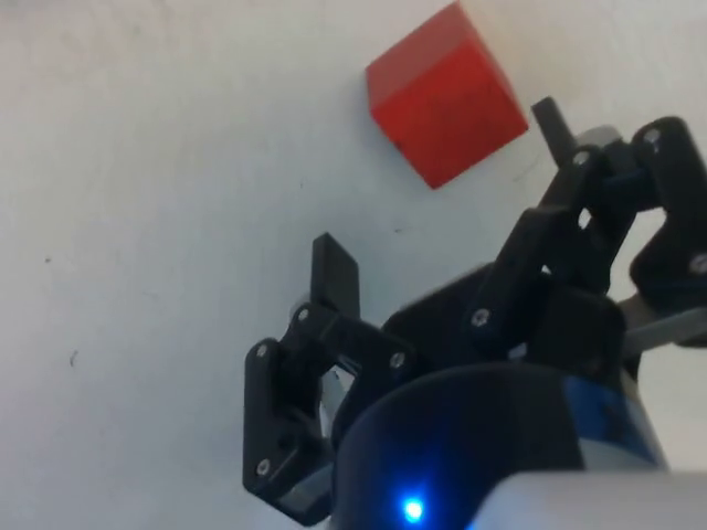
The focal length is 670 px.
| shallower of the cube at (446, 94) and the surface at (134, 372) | The cube at (446, 94) |
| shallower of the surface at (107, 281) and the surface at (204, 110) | The surface at (204, 110) |
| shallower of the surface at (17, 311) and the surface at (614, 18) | The surface at (614, 18) |
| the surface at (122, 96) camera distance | 32.1 cm |
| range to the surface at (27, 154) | 33.9 cm |
